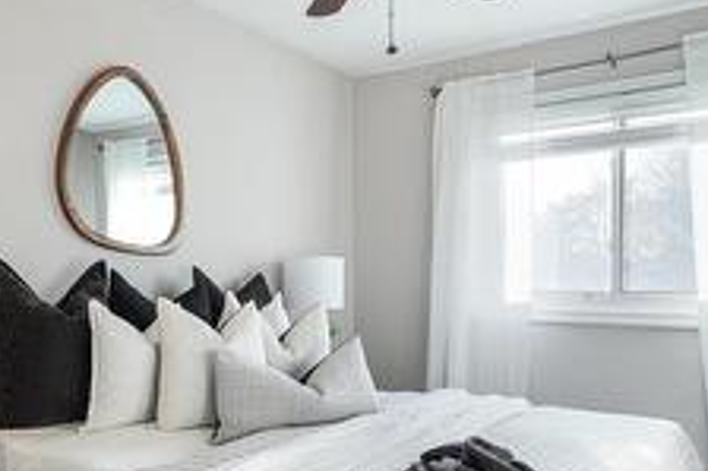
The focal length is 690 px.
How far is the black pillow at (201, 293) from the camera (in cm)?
312.7
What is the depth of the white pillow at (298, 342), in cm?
298.2
